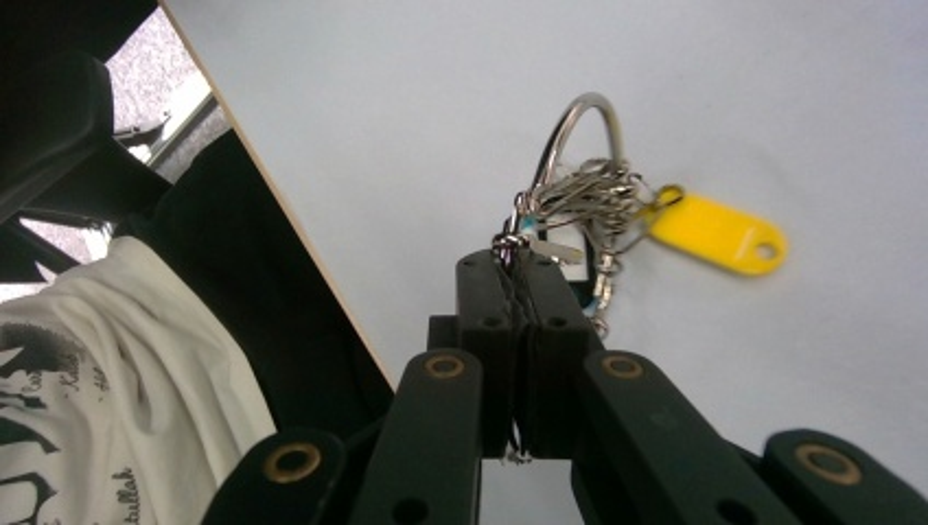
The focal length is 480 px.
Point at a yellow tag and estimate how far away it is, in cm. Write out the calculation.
Pixel: (710, 230)
Edges: (709, 262), (729, 208)
Span in pixels = √((729 - 709)² + (262 - 208)²) = 58 px
Physical span ≈ 2.0 cm
Depth = focal length · physical span / span in pixels = 480 · 2.0 / 58 = 16.6 cm
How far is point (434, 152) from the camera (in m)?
0.224
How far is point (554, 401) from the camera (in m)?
0.081
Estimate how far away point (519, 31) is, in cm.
21.6
